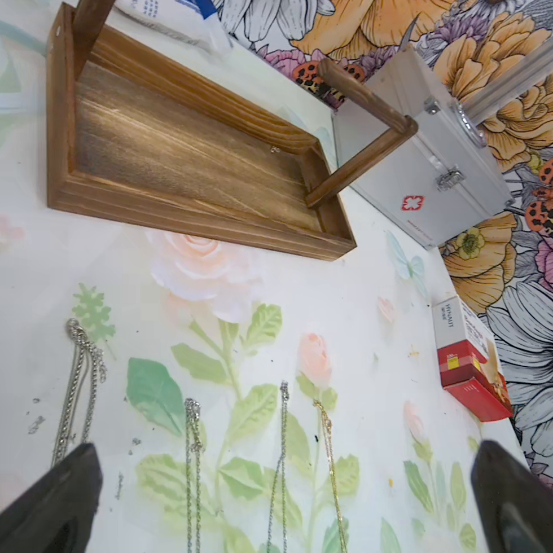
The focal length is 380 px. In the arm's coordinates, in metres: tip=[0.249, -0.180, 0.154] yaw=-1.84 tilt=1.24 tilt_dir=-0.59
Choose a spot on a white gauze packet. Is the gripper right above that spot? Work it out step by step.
White gauze packet: pixel (176, 9)
Where the gripper would land: (78, 512)
Gap right in the picture ≈ -0.040 m (as if seen from straight overhead; perspective puts the point's pixel right of the landing spot)
Gap up in the picture ≈ 0.416 m
Picture right, in the arm's axes = (cos(yaw), sin(yaw)) = (cos(-1.84), sin(-1.84)) = (-0.266, -0.964)
Picture up, in the arm's axes = (-sin(yaw), cos(yaw)) = (0.964, -0.266)
Move = gap right × picture right + gap up × picture up = -0.040 × (-0.266, -0.964) + 0.416 × (0.964, -0.266) = (0.412, -0.072) m
Target = tip + move = (0.249, -0.180) + (0.412, -0.072) = (0.661, -0.252) m
Length of the move = √(0.412² + (-0.072)²) = 0.418 m
Lined up (within 0.02 m)? 0.418 ≥ 0.02, so no
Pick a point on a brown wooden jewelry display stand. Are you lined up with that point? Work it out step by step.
Brown wooden jewelry display stand: pixel (165, 153)
Where the gripper would land: (78, 512)
Gap right in the picture ≈ -0.006 m (as if seen from straight overhead; perspective puts the point's pixel right of the landing spot)
Gap up in the picture ≈ 0.250 m
Picture right, in the arm's axes = (cos(yaw), sin(yaw)) = (cos(-1.84), sin(-1.84)) = (-0.266, -0.964)
Picture up, in the arm's axes = (-sin(yaw), cos(yaw)) = (0.964, -0.266)
Move = gap right × picture right + gap up × picture up = -0.006 × (-0.266, -0.964) + 0.250 × (0.964, -0.266) = (0.243, -0.061) m
Target = tip + move = (0.249, -0.180) + (0.243, -0.061) = (0.492, -0.241) m
Length of the move = √(0.243² + (-0.061)²) = 0.251 m
Lined up (within 0.02 m)? 0.251 ≥ 0.02, so no
